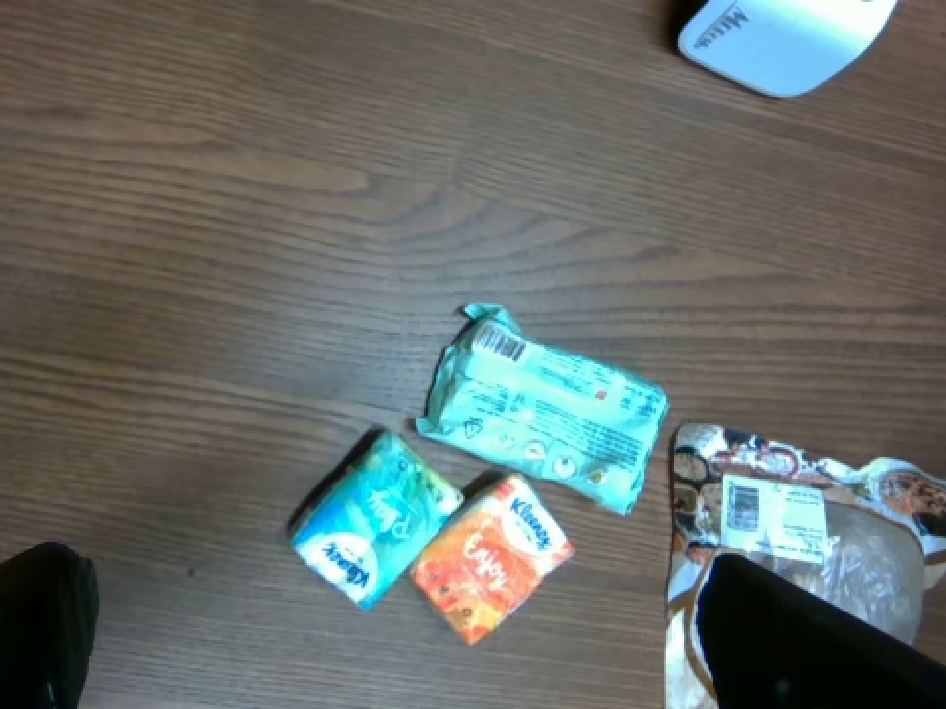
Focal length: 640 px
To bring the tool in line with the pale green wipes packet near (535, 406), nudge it right.
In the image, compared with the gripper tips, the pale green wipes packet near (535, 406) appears higher.
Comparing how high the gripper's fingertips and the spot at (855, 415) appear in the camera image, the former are lower.
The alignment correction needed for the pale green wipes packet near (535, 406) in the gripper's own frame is 7.4cm to the right and 9.6cm down.
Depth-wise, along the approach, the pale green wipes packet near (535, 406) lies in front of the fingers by 21.4cm.
